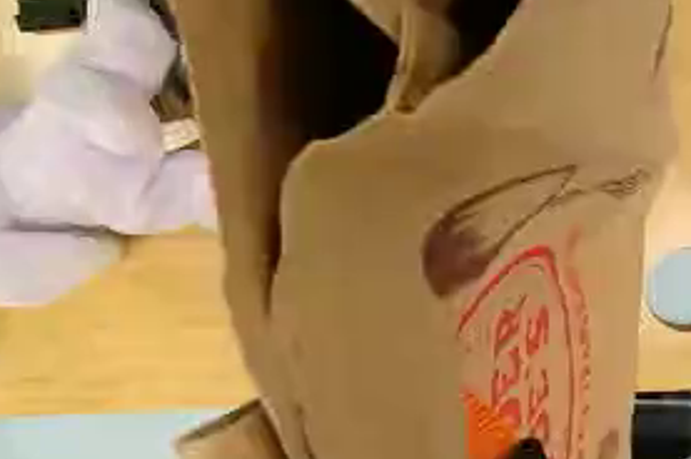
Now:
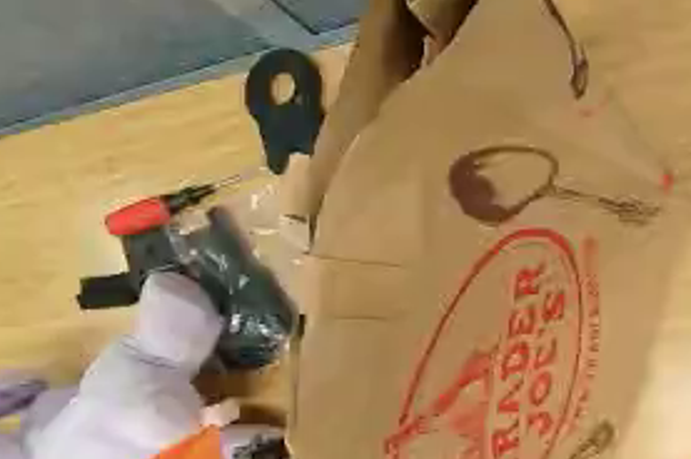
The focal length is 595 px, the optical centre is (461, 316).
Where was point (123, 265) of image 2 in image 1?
out of view
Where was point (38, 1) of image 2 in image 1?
out of view
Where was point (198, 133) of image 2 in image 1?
out of view
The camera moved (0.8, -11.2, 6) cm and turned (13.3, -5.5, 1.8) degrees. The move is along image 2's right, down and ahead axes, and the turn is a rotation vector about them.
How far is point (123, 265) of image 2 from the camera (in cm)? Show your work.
In image 1: out of view, so can't triangulate
Depth by eye ≈ 58.9 cm
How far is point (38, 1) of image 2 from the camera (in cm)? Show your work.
In image 1: out of view, so can't triangulate
Depth by eye ≈ 45.0 cm
